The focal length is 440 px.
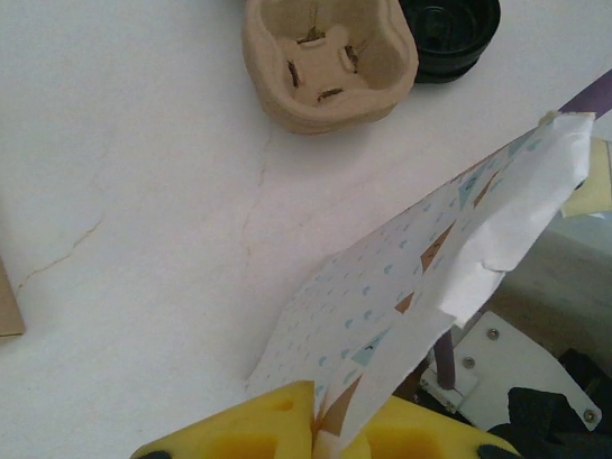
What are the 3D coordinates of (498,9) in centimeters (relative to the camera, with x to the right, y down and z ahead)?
(14.6, -16.7, 33.2)

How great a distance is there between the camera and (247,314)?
0.322 m

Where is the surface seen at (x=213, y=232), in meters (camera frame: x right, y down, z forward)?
(-0.068, 0.003, 0.329)

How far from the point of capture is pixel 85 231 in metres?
0.318

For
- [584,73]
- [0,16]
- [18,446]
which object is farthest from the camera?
[584,73]

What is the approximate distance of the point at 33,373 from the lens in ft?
0.979

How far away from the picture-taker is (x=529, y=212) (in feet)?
0.240

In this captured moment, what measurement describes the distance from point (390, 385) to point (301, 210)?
27.6 cm

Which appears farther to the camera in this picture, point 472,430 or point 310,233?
point 310,233

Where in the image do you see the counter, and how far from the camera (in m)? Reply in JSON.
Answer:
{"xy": [126, 194], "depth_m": 0.326}

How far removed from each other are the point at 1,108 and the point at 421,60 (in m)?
0.309

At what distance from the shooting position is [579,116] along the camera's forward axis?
0.273 ft

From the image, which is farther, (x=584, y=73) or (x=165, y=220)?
(x=584, y=73)

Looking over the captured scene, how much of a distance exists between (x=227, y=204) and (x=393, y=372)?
27.8cm

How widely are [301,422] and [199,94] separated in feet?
1.039

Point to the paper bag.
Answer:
(405, 295)

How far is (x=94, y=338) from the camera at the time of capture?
0.307 metres

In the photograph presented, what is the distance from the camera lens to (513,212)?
7.3cm

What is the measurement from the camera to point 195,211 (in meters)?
0.330
